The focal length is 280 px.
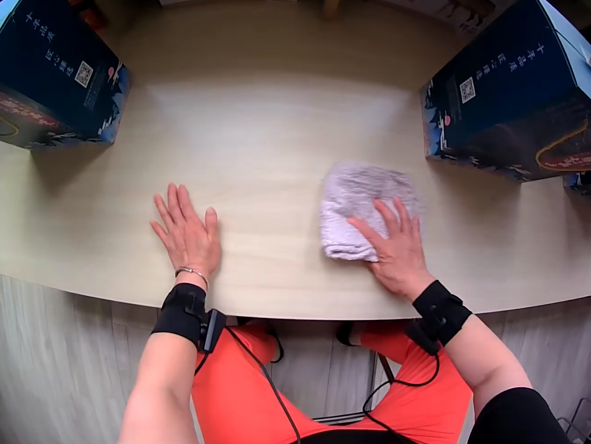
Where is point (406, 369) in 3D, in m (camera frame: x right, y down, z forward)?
(0.226, 0.293, 0.469)

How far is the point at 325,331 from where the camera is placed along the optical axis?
853mm

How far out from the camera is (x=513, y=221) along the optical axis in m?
0.502

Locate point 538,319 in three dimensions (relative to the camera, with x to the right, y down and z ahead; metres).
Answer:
(1.178, 0.442, 0.885)

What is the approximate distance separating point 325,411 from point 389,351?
46.9cm

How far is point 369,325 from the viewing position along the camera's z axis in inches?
27.65

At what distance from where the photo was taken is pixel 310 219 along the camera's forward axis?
455 millimetres

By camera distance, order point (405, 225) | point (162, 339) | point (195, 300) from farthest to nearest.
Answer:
1. point (405, 225)
2. point (195, 300)
3. point (162, 339)

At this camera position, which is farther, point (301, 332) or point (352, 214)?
point (301, 332)

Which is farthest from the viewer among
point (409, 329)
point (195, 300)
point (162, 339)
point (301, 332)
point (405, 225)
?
point (301, 332)

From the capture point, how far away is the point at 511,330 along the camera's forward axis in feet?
2.965

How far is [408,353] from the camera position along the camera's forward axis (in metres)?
0.521

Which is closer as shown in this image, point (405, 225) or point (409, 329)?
point (409, 329)

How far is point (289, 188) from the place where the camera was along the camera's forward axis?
0.462 meters

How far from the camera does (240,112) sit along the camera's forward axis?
470 millimetres

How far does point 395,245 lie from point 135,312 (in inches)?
33.98

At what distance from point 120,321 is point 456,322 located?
3.318 ft

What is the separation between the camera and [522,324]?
901 millimetres

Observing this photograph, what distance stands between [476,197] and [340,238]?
32.3cm

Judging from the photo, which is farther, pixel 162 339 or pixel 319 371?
pixel 319 371

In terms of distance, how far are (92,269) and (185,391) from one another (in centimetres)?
33.3

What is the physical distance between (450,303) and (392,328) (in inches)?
11.86

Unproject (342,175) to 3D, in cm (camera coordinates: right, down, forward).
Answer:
(7.2, -7.2, 42.4)
